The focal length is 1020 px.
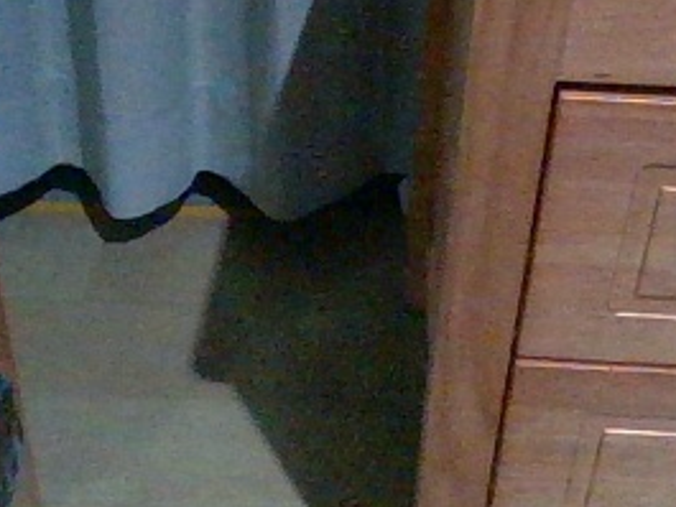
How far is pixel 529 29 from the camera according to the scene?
403 millimetres

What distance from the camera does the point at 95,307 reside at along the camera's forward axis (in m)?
0.913

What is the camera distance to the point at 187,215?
1.036 m

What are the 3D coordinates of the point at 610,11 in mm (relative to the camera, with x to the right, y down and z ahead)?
(109, -97, 402)

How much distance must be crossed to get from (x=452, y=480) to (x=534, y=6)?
0.889 feet

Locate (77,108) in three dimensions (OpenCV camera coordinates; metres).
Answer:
(-0.253, -0.142, 0.981)

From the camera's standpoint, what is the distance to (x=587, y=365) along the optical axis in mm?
511

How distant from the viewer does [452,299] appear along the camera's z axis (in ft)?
1.567

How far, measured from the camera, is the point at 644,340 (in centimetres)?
50.0

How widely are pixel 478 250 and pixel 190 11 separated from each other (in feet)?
1.768

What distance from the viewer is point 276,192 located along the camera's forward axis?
0.986 m

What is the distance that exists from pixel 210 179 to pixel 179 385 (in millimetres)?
285

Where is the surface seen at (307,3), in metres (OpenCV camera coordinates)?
(-0.027, -0.217, 0.875)

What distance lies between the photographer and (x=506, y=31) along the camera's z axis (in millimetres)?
404

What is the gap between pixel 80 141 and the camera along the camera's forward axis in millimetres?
1014

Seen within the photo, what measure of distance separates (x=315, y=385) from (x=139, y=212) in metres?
0.275
